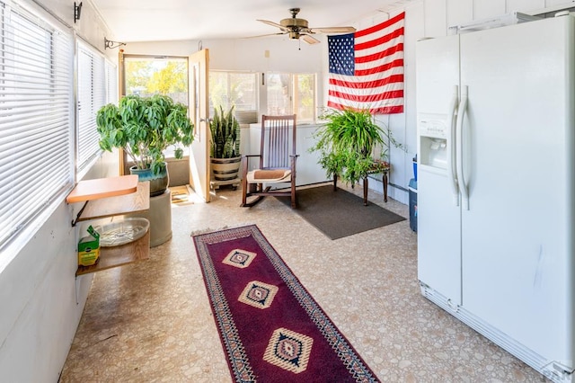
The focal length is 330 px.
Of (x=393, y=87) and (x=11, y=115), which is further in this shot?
(x=393, y=87)

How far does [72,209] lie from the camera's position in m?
2.04

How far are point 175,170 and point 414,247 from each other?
395 centimetres

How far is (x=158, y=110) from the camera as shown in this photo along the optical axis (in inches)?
117

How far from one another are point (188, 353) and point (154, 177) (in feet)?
6.08

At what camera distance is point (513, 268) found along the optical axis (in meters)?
1.66

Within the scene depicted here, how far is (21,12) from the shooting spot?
145 cm

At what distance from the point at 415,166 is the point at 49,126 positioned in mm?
3202

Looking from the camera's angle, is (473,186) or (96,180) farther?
(96,180)

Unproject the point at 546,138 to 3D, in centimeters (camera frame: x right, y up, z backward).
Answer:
(114, 23, -146)

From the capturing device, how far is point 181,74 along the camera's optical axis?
5.40m

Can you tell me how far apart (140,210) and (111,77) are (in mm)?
2894

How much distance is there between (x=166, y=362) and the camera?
1.73 m

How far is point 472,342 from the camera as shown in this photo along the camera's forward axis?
1853mm

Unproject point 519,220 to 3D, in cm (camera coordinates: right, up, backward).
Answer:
(113, -14, -162)

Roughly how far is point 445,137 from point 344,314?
125cm

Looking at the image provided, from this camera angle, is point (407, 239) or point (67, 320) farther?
point (407, 239)

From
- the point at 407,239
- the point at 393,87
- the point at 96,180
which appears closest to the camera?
the point at 96,180

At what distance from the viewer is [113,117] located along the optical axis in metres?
2.82

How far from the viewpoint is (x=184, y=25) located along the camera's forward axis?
4.03 metres

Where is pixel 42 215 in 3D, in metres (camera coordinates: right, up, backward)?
(-1.13, -0.11, -1.54)

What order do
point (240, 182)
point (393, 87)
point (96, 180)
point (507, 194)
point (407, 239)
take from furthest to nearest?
point (240, 182) > point (393, 87) > point (407, 239) > point (96, 180) > point (507, 194)

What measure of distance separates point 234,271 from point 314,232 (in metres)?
1.09
